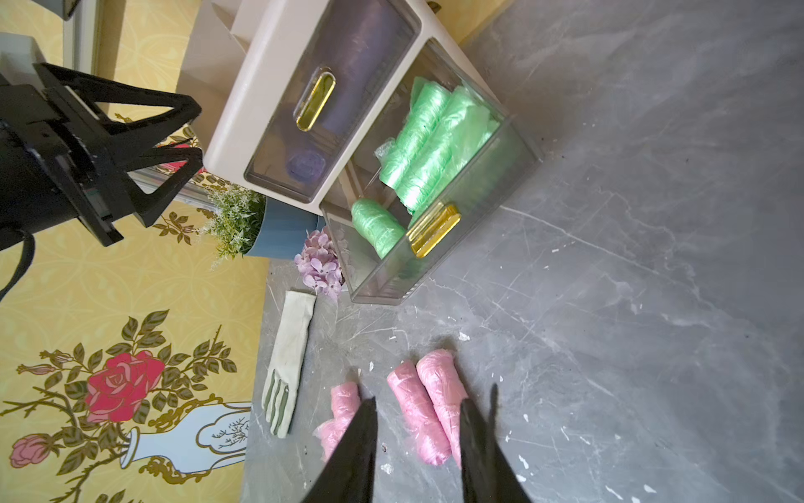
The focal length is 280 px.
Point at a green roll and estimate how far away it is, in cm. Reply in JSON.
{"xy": [375, 222], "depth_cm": 28.6}
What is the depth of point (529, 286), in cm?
29.0
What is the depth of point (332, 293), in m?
0.393
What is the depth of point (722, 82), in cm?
22.3
